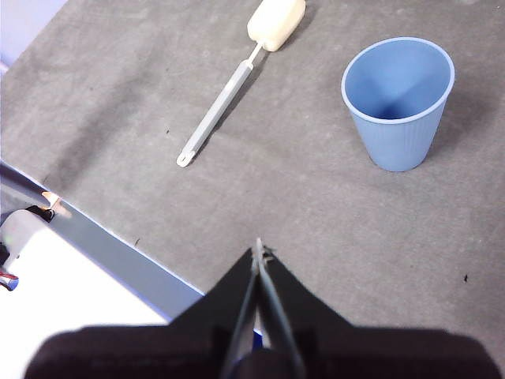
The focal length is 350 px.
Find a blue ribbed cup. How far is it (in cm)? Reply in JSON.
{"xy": [397, 83], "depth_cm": 32.8}
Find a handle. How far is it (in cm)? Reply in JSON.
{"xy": [245, 69], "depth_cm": 46.9}
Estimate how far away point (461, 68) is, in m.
0.38
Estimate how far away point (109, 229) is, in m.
0.45
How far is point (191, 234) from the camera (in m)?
0.41
